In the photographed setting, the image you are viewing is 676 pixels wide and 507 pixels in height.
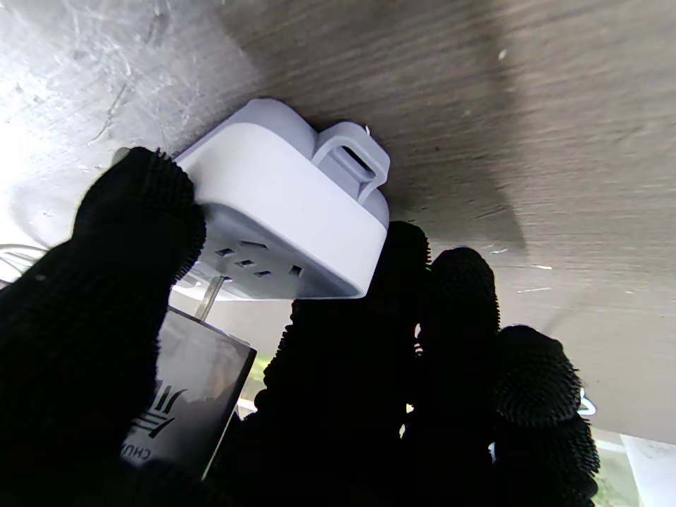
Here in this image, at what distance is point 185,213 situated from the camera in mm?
80

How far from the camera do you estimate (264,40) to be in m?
0.071

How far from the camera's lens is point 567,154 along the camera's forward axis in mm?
74

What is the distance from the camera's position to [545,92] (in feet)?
0.210

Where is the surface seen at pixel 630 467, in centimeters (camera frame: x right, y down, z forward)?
(28.7, 20.9, 36.3)

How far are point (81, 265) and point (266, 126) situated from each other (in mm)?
47

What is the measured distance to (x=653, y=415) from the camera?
257 millimetres

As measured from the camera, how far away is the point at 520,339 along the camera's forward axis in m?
0.096

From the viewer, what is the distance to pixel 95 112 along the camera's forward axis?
11.1 centimetres

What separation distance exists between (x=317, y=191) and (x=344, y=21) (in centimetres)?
3.7

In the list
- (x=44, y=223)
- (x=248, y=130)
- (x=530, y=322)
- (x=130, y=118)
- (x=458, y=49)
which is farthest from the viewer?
(x=44, y=223)

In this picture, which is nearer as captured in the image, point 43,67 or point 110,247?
point 110,247

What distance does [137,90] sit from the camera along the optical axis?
0.096 metres

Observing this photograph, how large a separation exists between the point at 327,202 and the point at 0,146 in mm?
150

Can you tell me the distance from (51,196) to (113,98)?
0.135 metres

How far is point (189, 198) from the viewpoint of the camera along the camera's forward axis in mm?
83

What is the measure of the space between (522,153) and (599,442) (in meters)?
0.442

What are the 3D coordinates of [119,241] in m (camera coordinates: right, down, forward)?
(-0.037, -0.002, 0.065)

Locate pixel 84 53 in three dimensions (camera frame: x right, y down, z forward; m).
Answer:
(-0.057, -0.045, 0.089)

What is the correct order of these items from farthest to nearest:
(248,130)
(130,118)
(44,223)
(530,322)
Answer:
1. (44,223)
2. (530,322)
3. (130,118)
4. (248,130)

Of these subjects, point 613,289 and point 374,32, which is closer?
point 374,32

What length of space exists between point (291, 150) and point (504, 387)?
0.077 meters
